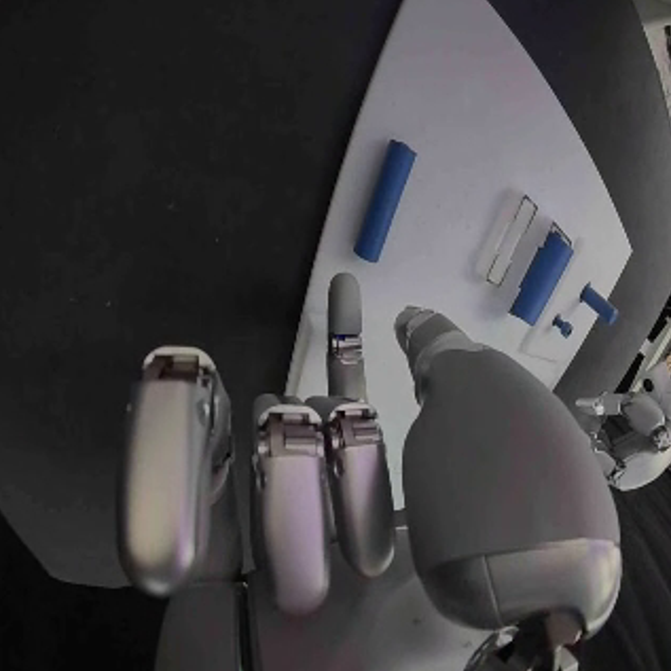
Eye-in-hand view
**Distance of the spot at (458, 102) from camera < 5 centimeters? Reply YES or NO.**
NO

**How far does the camera sit from the spot at (595, 350)? Give it in centimeters.**
32.7 centimeters

**Please verify whether the lens is less than 40 centimeters from the spot at (382, 382). Reply YES or NO.**
YES

**How far away from the viewer does the spot at (223, 301) sit? Give it in centimeters.**
15.5 centimeters

**What depth would a depth sensor at the camera report for the spot at (581, 331)? Give it in centimeters.**
27.1 centimeters

**In this photo, does the spot at (557, 202) lie less than 10 centimeters from the point the shot was taken from? Reply YES or NO.**
NO

**Estimate how far from the lens the spot at (604, 324) is. Give it in centimeters.**
30.1 centimeters

**What's the straight distance from the spot at (223, 301) over to the spot at (595, 350)? Give it in centimeters.**
50.5 centimeters

